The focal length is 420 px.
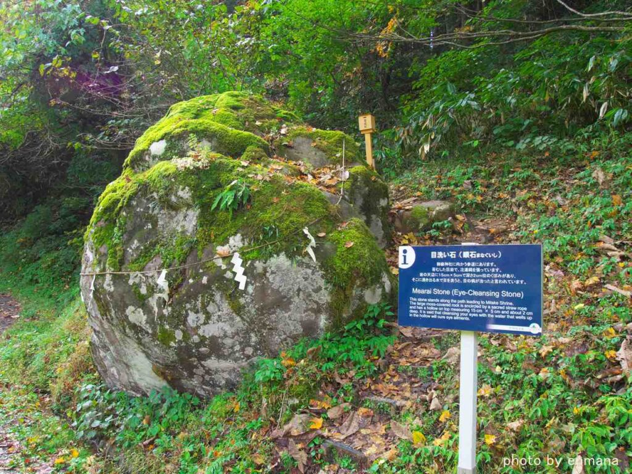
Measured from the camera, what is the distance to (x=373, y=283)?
178 inches

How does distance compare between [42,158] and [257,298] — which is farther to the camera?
[42,158]

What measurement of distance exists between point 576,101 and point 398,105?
4.86 m

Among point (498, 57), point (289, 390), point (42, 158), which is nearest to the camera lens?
point (289, 390)

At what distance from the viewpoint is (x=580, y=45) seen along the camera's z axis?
24.6 ft

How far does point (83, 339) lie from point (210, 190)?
4.39 m

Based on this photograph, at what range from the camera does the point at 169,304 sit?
15.8ft

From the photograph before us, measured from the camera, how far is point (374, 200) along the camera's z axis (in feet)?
19.9

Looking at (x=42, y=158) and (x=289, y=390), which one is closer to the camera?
(x=289, y=390)

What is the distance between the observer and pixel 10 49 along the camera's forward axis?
356 inches

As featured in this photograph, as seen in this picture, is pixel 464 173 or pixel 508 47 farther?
pixel 508 47

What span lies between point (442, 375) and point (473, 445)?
1.16m

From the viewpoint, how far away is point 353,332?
4367mm

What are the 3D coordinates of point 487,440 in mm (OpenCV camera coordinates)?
(1237, 1463, 3041)

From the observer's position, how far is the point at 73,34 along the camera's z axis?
840 cm

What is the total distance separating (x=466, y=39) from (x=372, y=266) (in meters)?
8.30

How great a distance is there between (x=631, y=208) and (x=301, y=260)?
13.4ft

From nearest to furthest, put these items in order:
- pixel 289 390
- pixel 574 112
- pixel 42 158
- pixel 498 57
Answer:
pixel 289 390 < pixel 574 112 < pixel 498 57 < pixel 42 158

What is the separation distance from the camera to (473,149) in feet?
27.6

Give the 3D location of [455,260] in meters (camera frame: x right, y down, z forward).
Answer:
(0.95, 0.16, 2.88)

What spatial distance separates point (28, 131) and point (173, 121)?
32.9 feet

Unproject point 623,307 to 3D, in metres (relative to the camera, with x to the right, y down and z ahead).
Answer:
(2.77, 0.64, 3.81)

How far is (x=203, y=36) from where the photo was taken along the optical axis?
916cm
